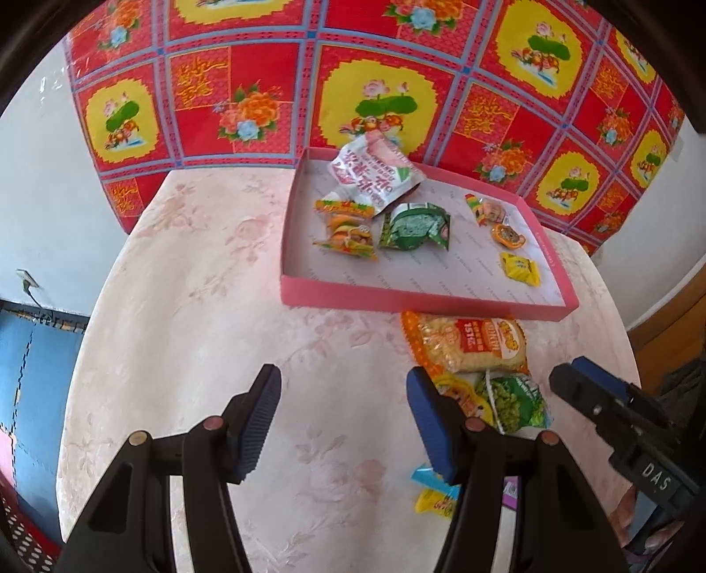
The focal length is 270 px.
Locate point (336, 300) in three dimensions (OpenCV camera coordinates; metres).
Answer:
(-0.004, 0.000, 0.175)

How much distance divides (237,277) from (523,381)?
0.708 feet

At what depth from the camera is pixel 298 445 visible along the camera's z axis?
135 millimetres

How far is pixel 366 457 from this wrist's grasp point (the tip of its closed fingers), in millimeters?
58

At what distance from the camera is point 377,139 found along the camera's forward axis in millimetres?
224

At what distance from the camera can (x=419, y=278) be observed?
0.695 ft

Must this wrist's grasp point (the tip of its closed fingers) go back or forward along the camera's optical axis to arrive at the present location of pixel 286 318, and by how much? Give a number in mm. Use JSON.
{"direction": "forward", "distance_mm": 46}

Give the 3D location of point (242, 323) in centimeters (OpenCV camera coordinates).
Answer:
(-6.6, 1.5, 16.9)

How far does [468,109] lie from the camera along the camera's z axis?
206 millimetres

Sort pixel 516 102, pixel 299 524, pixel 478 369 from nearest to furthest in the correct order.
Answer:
pixel 299 524 → pixel 478 369 → pixel 516 102

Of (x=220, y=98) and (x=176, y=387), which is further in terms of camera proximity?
(x=220, y=98)

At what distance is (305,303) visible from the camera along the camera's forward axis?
17.8cm

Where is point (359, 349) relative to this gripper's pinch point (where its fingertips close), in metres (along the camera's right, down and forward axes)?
(0.012, -0.003, 0.042)

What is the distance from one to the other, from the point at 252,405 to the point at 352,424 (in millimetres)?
81

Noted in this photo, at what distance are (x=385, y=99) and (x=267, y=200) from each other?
0.155m

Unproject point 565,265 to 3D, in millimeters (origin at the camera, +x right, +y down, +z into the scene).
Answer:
(307, -48, 275)

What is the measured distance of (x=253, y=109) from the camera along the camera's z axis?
8.25 inches

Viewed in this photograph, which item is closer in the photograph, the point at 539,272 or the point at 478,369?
the point at 478,369

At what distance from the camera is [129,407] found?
0.121 metres

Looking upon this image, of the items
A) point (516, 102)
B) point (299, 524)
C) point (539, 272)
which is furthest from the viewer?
point (539, 272)

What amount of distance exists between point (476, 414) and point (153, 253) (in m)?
0.265

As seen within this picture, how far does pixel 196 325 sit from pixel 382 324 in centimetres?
12.8

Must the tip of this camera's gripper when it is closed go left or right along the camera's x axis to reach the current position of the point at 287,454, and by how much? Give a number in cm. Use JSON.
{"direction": "left", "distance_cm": 3.0}

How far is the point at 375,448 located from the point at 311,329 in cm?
8.6

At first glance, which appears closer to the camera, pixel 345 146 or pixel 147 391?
pixel 147 391

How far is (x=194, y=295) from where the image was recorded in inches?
6.78

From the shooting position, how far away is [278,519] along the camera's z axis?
0.109 metres
